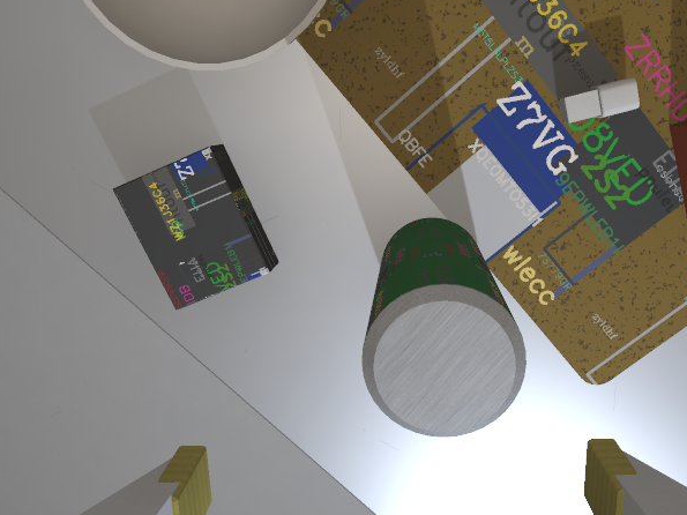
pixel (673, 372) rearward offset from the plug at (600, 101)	0.044 m.
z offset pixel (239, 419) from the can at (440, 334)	1.220 m.
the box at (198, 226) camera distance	0.300 m.
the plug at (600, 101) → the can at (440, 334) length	0.158 m.
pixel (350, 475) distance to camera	0.350 m.
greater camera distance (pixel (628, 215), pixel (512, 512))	Pixel (512, 512).
